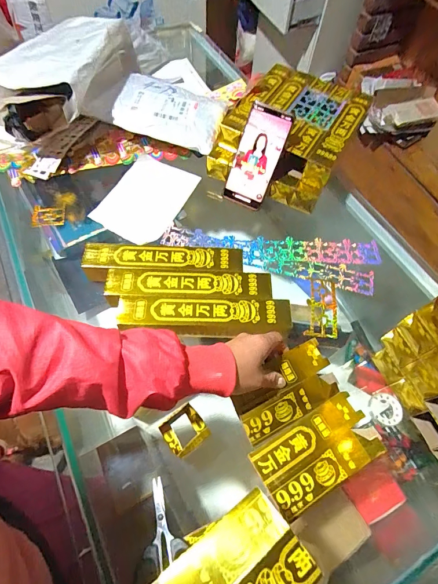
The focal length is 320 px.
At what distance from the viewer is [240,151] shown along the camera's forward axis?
0.541m

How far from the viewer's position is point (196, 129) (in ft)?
2.050

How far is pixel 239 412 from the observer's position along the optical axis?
39.8 centimetres

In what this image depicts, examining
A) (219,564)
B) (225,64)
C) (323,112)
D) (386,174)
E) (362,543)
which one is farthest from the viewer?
(386,174)

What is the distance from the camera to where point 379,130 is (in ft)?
3.962

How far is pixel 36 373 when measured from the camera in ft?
0.886

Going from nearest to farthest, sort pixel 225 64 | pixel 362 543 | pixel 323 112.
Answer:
pixel 362 543
pixel 323 112
pixel 225 64

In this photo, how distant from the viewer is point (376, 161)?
123.9 centimetres

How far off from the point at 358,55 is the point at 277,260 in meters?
1.171

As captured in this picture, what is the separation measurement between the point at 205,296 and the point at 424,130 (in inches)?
47.89

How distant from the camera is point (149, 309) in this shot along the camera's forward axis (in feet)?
1.432

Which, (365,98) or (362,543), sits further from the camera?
(365,98)

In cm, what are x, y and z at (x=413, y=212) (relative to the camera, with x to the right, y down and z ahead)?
(71.4, -29.1, 119.2)

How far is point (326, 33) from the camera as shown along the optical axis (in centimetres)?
130.9

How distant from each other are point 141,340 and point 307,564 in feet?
0.776

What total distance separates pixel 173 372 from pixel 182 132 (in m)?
0.497

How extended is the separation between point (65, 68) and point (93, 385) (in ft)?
1.792

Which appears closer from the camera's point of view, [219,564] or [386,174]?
[219,564]

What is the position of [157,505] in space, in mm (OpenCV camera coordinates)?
(-69, 238, 362)

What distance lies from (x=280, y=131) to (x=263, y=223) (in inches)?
14.57

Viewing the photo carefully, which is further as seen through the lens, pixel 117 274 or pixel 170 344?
pixel 117 274

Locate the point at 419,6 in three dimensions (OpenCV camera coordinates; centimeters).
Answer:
(66.9, -95.3, 108.3)

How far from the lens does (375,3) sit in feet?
3.472
